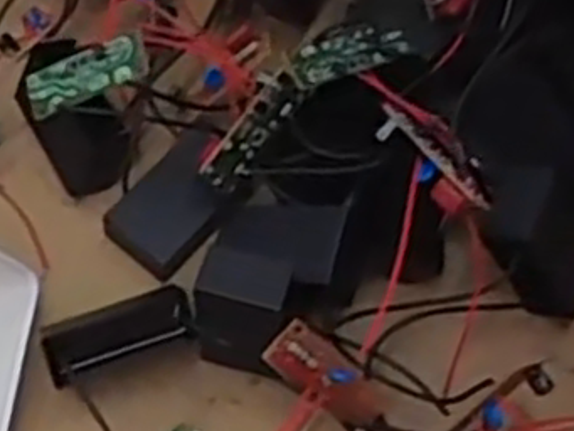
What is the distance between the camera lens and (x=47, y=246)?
40.9cm

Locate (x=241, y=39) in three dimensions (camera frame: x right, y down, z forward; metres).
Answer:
(-0.016, -0.063, 0.412)

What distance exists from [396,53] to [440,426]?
0.13 metres

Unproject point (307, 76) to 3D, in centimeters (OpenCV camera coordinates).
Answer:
(0.7, -4.7, 39.3)

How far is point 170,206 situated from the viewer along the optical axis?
39.7cm

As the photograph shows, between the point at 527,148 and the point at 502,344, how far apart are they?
6.9 cm

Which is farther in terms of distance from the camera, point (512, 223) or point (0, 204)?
point (0, 204)

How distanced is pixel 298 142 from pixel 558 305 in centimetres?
10.3

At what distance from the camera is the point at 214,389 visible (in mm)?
391

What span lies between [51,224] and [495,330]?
16.2 cm

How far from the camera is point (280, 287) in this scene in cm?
35.5

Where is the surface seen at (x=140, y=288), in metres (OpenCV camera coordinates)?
(-0.051, 0.026, 0.400)

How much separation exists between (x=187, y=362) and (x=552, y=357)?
12.7 centimetres

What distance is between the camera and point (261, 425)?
38.4 centimetres

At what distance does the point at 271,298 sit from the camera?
0.35 metres

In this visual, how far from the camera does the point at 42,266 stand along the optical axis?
40.3 cm

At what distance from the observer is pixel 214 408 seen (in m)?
0.39

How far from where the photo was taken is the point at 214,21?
444 mm

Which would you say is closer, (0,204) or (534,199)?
(534,199)

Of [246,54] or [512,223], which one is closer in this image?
[512,223]

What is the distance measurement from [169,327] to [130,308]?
1.4 cm
